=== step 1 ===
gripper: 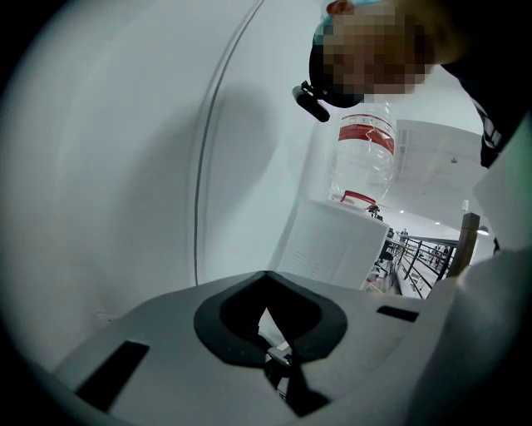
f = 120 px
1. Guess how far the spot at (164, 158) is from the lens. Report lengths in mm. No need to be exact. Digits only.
179
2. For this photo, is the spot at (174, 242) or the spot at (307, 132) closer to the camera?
spot at (174, 242)
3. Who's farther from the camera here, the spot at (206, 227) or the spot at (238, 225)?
spot at (238, 225)
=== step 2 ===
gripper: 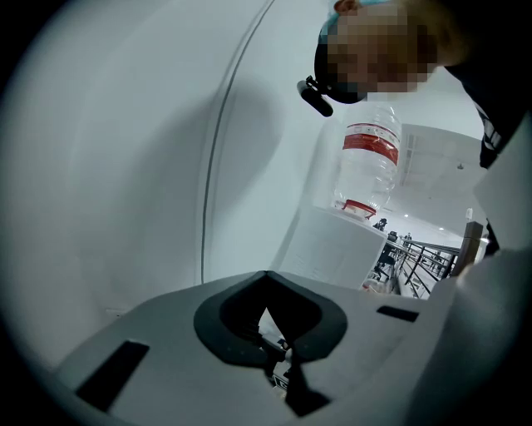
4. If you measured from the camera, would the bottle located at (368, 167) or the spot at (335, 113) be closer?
bottle located at (368, 167)
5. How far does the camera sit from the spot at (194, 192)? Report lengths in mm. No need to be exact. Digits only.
237
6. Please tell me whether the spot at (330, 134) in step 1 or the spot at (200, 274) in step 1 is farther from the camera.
spot at (330, 134) in step 1
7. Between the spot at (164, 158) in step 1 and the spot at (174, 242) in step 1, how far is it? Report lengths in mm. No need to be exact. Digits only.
167
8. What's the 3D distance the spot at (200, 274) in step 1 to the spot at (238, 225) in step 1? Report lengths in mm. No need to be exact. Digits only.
163
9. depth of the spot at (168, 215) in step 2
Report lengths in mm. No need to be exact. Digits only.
215
